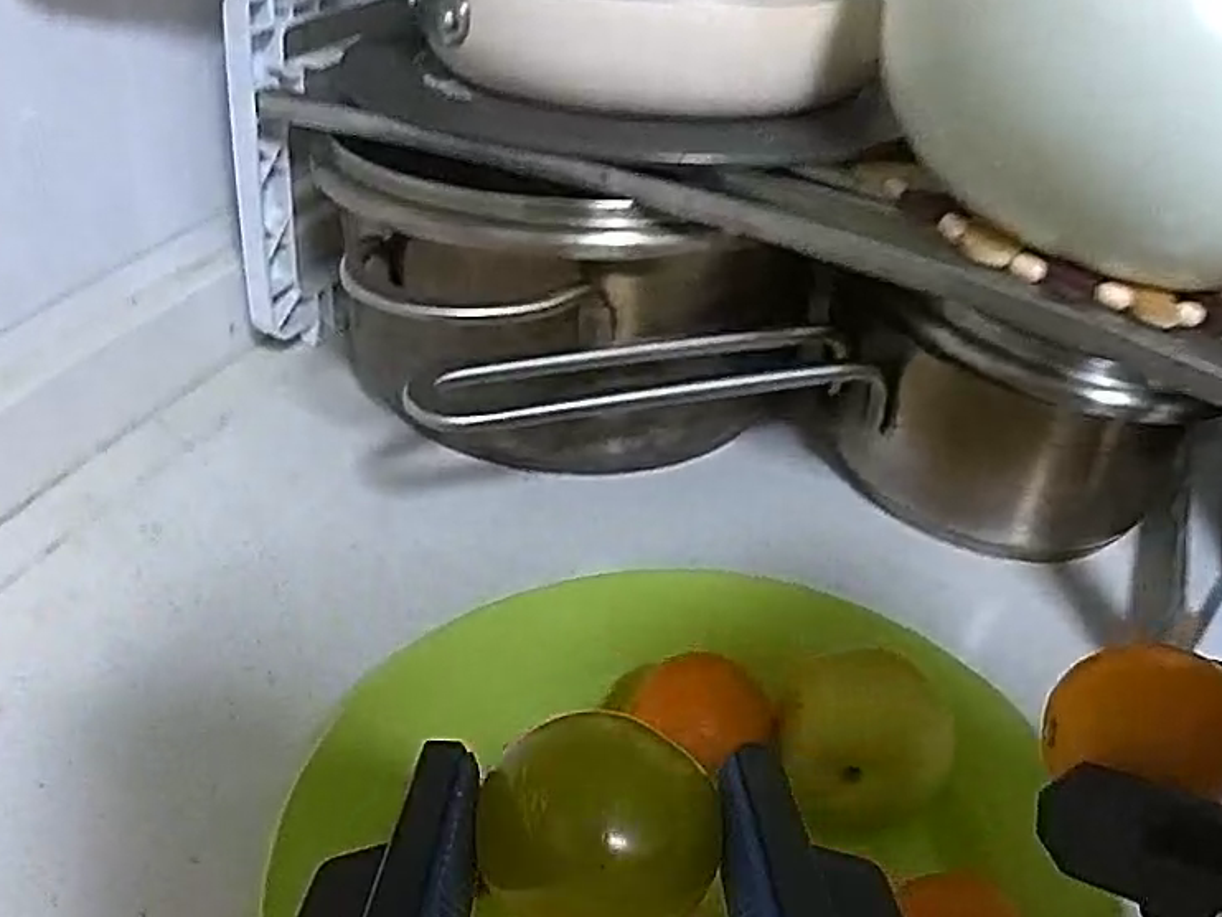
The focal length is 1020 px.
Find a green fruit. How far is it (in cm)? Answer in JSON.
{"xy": [594, 818], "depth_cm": 10.9}
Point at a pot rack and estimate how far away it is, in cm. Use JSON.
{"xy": [320, 43], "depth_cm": 36.1}
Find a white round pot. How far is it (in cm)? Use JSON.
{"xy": [1117, 14], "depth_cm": 20.4}
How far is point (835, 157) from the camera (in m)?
0.30
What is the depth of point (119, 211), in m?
0.36
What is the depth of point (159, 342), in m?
0.39
